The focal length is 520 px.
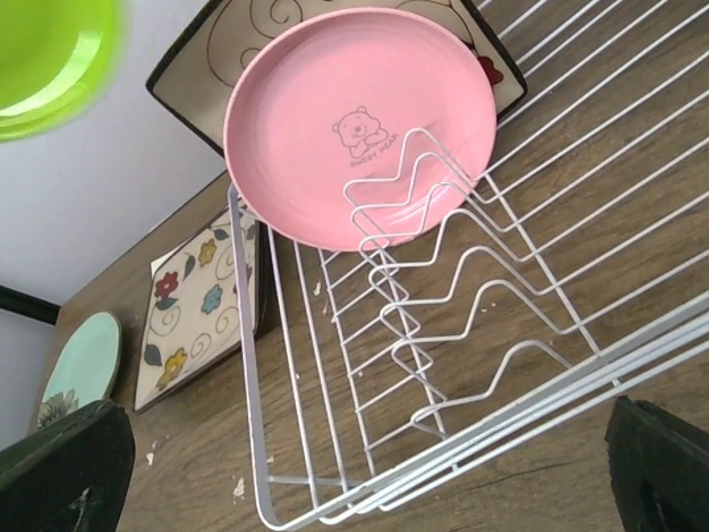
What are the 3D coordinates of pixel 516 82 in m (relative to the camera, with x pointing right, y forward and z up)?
(0.128, 0.396, 0.144)

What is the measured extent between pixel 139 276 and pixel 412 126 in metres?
0.572

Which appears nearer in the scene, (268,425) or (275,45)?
(275,45)

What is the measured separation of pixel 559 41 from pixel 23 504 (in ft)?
1.581

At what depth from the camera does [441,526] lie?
342 millimetres

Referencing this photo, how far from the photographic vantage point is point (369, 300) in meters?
0.457

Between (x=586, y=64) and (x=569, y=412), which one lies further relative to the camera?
(x=586, y=64)

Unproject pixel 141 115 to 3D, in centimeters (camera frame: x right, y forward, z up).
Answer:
(-29.2, 70.0, 20.7)

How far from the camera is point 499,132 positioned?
435 mm

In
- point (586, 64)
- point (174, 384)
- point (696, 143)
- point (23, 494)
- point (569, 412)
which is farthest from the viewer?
point (174, 384)

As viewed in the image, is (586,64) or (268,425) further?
(268,425)

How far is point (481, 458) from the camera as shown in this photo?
318mm

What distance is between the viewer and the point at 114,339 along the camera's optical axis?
2.380 ft

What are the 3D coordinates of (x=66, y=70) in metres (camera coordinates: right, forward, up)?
(-0.141, 0.247, 0.096)

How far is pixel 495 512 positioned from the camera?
324 millimetres

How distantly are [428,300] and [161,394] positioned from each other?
12.70 inches

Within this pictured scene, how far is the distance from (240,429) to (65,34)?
379 mm

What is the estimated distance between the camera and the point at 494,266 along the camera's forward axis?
1.277 feet

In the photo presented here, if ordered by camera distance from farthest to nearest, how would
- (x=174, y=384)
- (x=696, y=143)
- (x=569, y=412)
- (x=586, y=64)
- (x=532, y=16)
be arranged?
(x=174, y=384), (x=532, y=16), (x=586, y=64), (x=696, y=143), (x=569, y=412)

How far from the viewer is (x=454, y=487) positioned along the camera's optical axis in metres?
0.347

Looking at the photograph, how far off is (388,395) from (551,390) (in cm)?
19.7

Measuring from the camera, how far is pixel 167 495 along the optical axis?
0.540 meters

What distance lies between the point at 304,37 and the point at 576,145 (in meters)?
0.216
